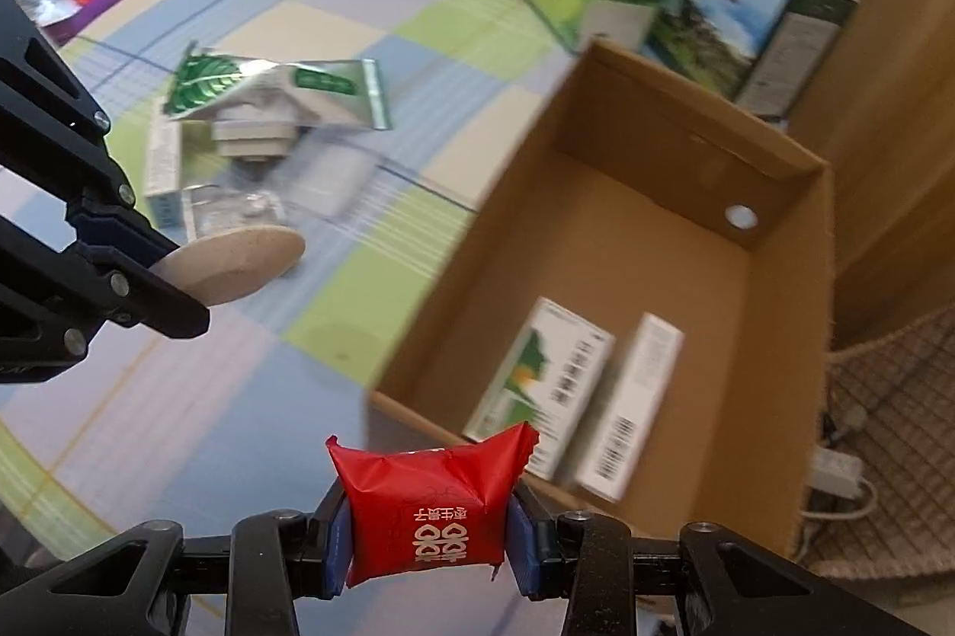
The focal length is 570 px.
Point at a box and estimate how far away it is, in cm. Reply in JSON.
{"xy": [610, 213], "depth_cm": 45.8}
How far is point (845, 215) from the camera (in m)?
0.68
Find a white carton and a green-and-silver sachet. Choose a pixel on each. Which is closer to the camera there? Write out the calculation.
White carton: pixel (543, 385), depth ≈ 35.0 cm
Green-and-silver sachet: pixel (212, 86), depth ≈ 41.7 cm
Comparison: 35.0 < 41.7
Closer to the camera: white carton
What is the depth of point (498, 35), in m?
0.56
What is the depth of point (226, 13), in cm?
54.5
